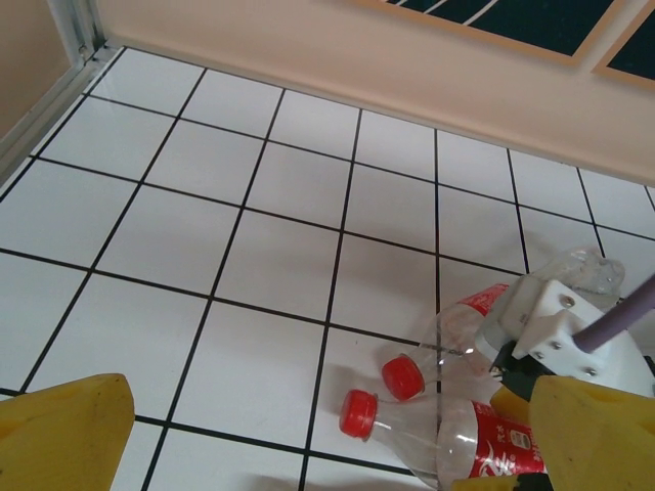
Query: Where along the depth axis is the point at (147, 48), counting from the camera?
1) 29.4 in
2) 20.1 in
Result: 2) 20.1 in
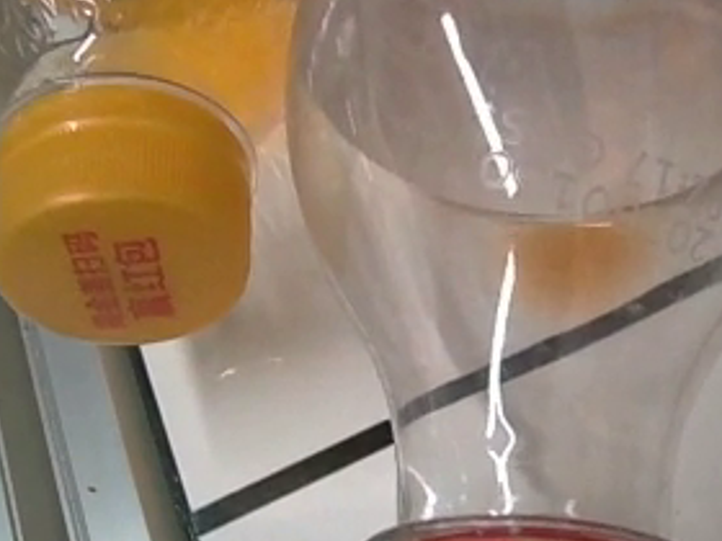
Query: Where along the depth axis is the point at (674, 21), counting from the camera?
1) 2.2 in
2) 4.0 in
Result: 2) 4.0 in
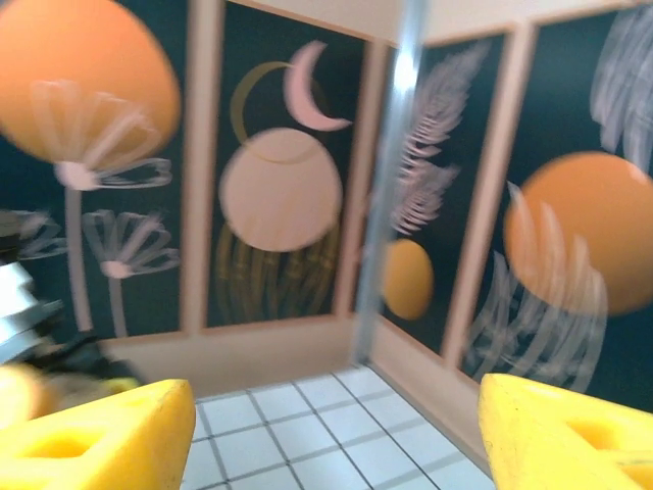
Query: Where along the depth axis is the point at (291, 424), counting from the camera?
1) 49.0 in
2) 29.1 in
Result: 2) 29.1 in
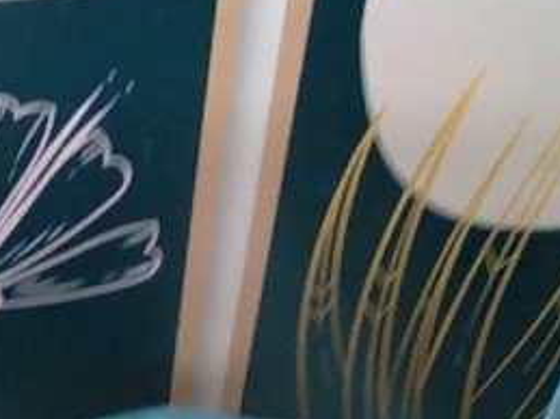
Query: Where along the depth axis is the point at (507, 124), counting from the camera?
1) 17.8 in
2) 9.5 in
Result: 1) 17.8 in
